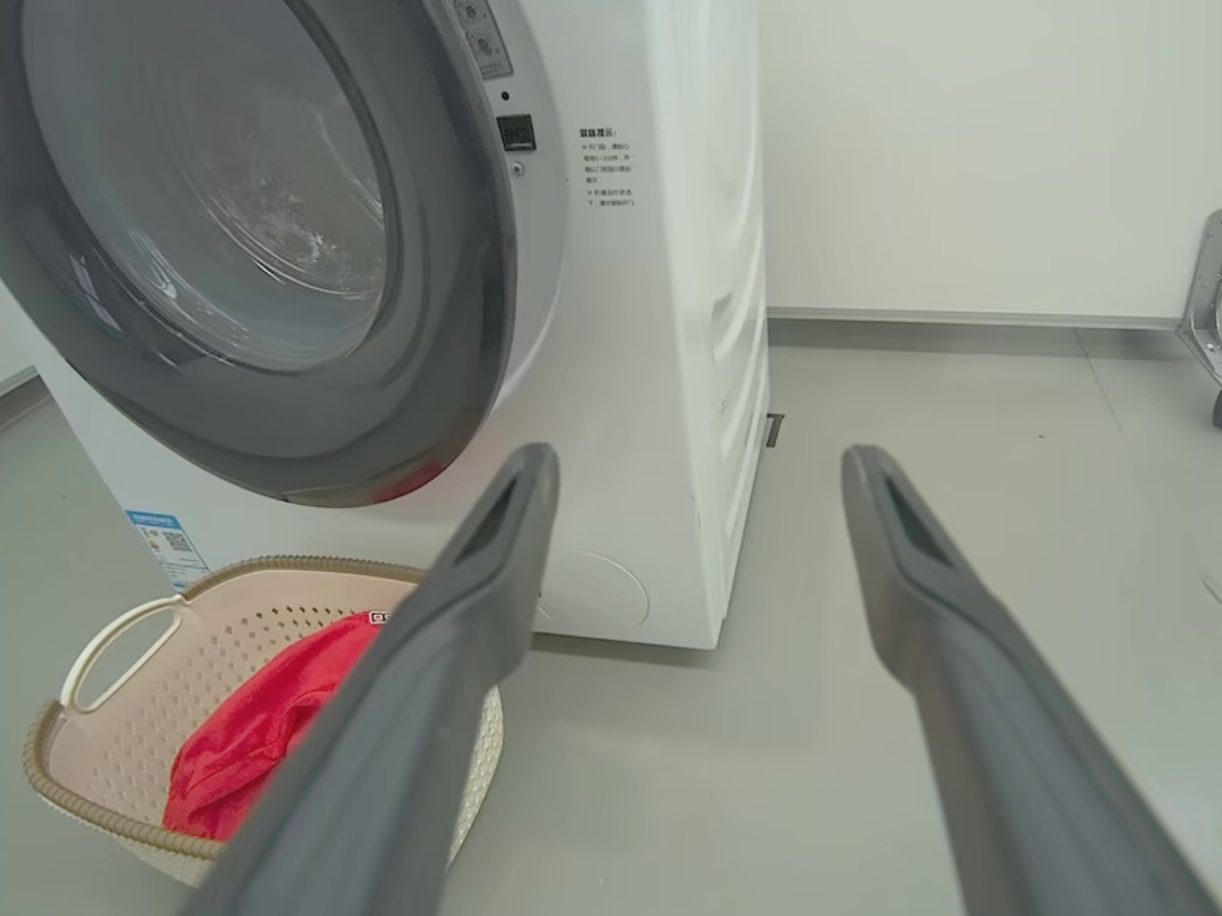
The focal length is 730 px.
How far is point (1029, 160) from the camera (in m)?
0.885
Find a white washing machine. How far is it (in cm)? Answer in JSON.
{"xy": [424, 95], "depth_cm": 34.5}
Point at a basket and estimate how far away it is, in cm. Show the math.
Location: (102, 745)
Endpoints: (96, 827), (292, 557)
Size in the image = √((292 - 96)² + (827 - 557)²) = 334 px
Actual size ≈ 22.1 cm
Distance = focal length × actual size / size in the image = 730 × 22.1 / 334 = 48.3 cm
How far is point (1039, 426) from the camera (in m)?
0.890
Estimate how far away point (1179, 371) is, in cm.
96.9
